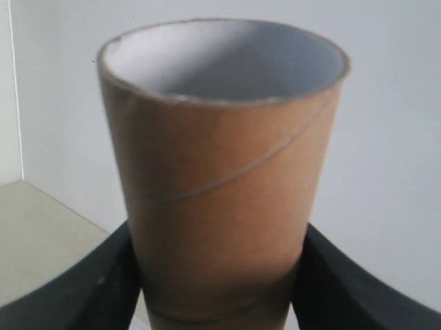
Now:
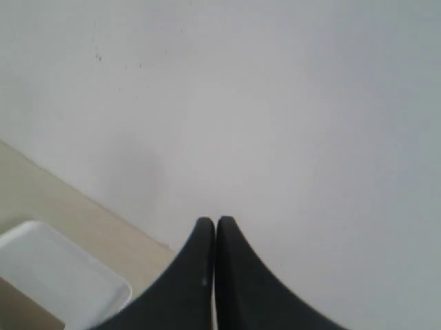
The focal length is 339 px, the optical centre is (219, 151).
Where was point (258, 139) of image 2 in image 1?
[342, 188]
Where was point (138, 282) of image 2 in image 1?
out of view
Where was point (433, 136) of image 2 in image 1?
out of view
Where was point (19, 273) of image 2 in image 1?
out of view
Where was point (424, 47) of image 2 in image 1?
out of view
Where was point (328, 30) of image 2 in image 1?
[406, 33]
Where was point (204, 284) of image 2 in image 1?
on the gripper
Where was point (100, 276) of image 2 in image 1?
out of view
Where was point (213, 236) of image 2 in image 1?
on the gripper
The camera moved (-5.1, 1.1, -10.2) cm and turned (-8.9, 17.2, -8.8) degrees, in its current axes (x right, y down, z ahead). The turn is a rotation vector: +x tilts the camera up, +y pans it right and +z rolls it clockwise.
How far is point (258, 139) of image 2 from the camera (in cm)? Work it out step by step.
In image 1: (342, 188)
Lens distortion: small
Corrected for the turn = (342, 188) rotated by (8.9, -17.2, 8.8) degrees = (232, 144)
Parallax in x = 232 - 258 = -26 px
Pixels from centre = 232 - 219 = 13 px
Depth = (focal length × move right - pixels from centre × move ahead) / parallax = (339 × (-5.1) - 13 × (-10.2)) / (-26) = (-1728.9 - (-132.6)) / (-26) = -1596.3 / (-26) = 61.4 cm
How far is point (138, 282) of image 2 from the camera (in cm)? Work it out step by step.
In image 1: out of view, so can't triangulate
Estimated depth ≈ 67.6 cm
